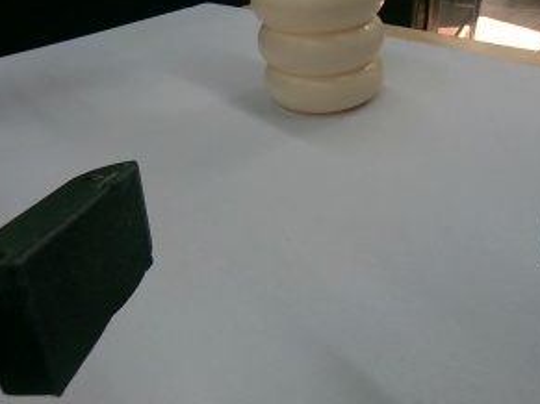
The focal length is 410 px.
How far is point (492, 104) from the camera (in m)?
0.323
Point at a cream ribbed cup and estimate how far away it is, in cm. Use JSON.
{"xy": [323, 36], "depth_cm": 29.3}
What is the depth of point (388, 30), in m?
0.549
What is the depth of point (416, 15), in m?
1.555
